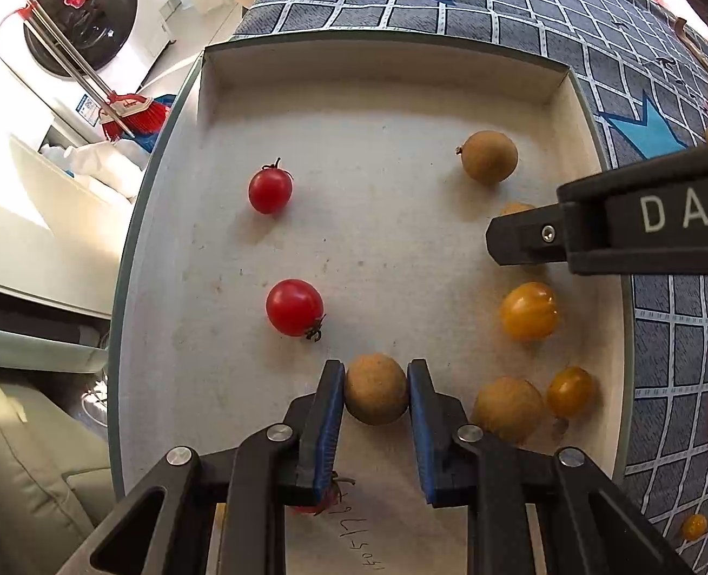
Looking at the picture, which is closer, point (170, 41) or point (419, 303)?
point (419, 303)

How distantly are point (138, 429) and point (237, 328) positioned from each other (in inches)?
2.75

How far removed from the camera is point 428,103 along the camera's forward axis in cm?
16.1

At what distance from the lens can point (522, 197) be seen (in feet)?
0.482

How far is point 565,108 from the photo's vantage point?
0.460ft

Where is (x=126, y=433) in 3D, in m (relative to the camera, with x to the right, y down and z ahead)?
(-0.101, 0.063, 0.112)

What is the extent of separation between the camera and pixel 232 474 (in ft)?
0.211

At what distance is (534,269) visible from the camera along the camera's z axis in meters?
0.139

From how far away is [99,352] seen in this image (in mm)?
673

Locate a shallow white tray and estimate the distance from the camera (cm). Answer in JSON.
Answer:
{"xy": [374, 77], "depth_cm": 16.5}

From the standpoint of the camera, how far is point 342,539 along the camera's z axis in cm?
11.9

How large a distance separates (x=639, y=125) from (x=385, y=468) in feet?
0.912

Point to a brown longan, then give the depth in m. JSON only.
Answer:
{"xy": [376, 396], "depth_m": 0.108}

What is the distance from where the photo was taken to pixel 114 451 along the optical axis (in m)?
0.104

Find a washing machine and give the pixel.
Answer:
(81,18)

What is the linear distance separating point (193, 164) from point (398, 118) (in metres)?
0.113

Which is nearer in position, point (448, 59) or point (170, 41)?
point (448, 59)

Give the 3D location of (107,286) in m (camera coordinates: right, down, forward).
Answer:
(-0.625, -0.001, 0.677)

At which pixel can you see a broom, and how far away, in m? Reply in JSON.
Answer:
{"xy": [130, 110], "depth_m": 0.652}

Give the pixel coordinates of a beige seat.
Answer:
(22, 456)

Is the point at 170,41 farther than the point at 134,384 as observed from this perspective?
Yes

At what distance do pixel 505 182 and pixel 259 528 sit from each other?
168mm
